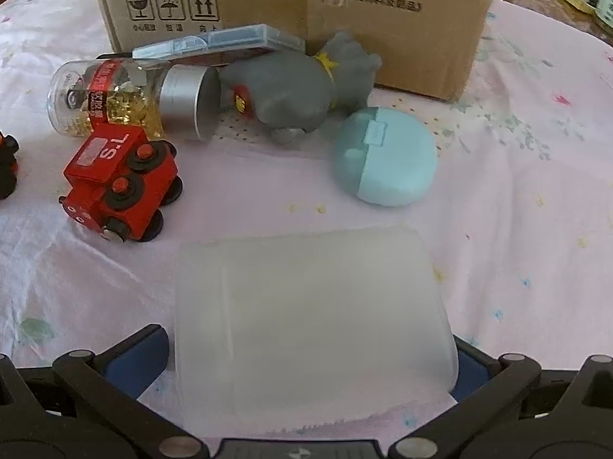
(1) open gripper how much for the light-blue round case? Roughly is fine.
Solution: Something like 0.05 m.
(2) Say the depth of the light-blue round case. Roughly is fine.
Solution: Somewhere near 0.17 m.
